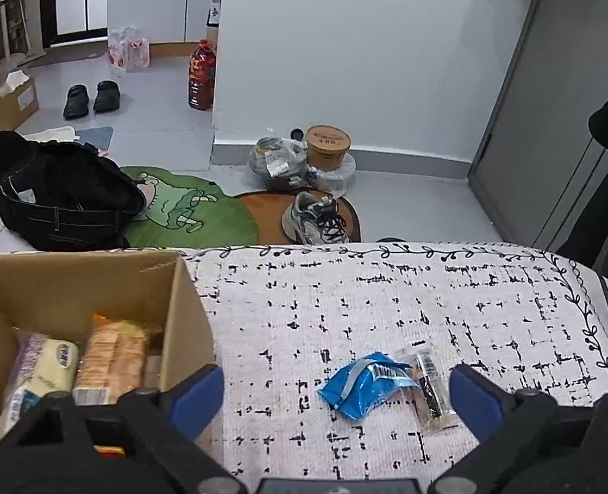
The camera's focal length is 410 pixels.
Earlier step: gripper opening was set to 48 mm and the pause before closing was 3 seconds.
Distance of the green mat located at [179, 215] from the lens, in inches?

42.6

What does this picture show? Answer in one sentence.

A gripper is held over a white patterned cloth with two small packets on it, next to an open cardboard box of packaged items, with shoes, mats and bags on the floor beyond.

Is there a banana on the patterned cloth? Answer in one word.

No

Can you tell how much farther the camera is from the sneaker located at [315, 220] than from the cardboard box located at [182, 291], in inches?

29.5

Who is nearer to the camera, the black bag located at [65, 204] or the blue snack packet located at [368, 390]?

blue snack packet

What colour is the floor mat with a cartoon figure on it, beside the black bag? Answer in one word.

Green

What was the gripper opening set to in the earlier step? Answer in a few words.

48 mm

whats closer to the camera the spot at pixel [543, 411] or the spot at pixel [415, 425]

spot at pixel [543, 411]

